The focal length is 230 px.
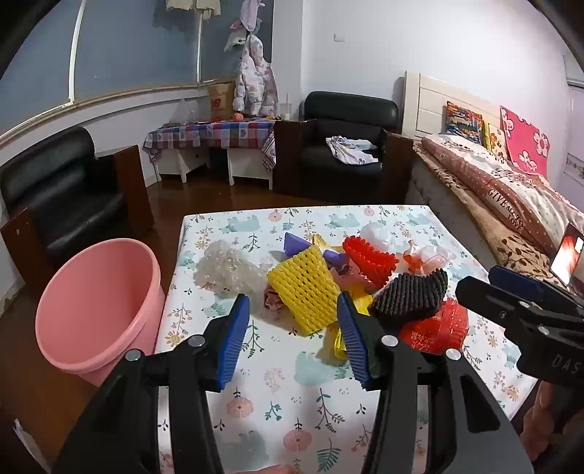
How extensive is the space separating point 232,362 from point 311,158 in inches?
56.88

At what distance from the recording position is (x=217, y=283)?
0.255 meters

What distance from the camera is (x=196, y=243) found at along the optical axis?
1.081 feet

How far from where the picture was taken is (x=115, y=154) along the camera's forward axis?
801mm

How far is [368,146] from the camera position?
147.8cm

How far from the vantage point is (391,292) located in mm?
238

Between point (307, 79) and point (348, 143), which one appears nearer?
point (348, 143)

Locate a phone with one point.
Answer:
(568, 252)

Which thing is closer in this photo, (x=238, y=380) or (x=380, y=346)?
(x=380, y=346)

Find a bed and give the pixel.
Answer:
[511, 196]

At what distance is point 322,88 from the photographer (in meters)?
1.698

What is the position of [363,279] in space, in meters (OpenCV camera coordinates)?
(0.090, 0.050, 0.274)

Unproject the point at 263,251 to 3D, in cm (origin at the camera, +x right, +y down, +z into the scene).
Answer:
(-4.3, 1.7, 33.1)

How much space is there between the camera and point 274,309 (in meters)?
0.244

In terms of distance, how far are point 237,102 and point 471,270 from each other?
187.7 cm

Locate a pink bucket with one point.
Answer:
[98,306]

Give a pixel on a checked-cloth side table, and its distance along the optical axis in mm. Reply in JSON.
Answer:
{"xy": [211, 134], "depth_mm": 1513}

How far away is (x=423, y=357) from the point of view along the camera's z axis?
2.72 inches

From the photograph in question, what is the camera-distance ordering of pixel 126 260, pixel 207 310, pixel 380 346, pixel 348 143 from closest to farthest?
pixel 380 346, pixel 207 310, pixel 126 260, pixel 348 143

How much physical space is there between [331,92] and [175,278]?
6.504 ft

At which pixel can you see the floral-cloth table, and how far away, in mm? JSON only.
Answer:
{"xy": [292, 401], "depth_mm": 160}

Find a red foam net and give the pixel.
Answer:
[369, 259]

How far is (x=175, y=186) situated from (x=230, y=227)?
179.6 cm
